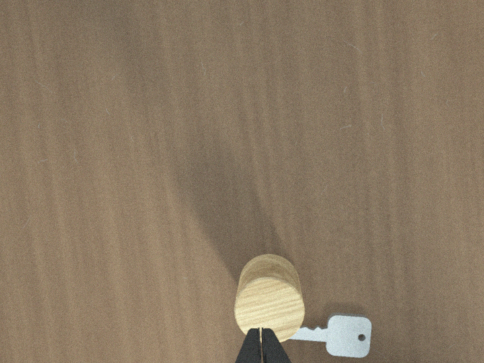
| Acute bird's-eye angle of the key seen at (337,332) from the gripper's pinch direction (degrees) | 2 |
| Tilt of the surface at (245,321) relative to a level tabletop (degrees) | 0 |
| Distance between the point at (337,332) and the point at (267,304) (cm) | 5.5 |
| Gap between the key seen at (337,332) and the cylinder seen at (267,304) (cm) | 0.9 |
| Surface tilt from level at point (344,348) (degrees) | 0 |
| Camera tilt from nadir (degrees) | 8 |
